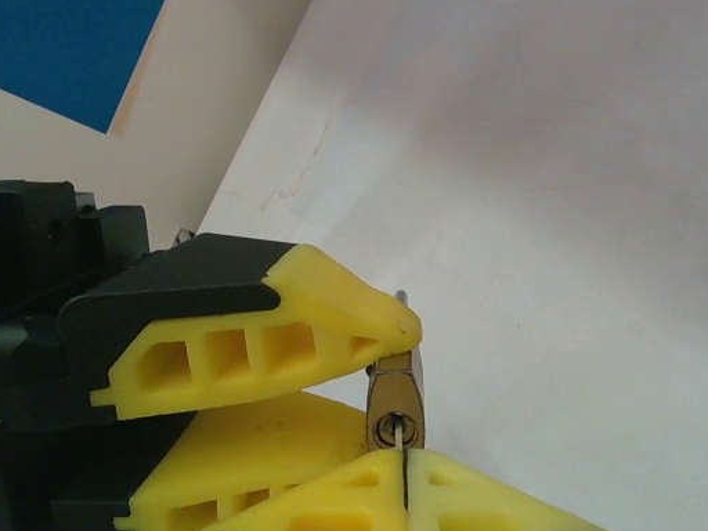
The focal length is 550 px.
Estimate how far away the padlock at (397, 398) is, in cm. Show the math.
Real span ≈ 1.2 cm
Edge pixels: (366, 400), (422, 398)
Span in the image = sqrt((422 - 366)^2 + (400 - 398)^2) = 56 px
Distance from the camera = focal length * real span / span in the image = 550 * 1.2 / 56 = 11.8 cm
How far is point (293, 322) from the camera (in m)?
0.110
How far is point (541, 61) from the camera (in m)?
0.302
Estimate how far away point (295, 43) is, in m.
0.611
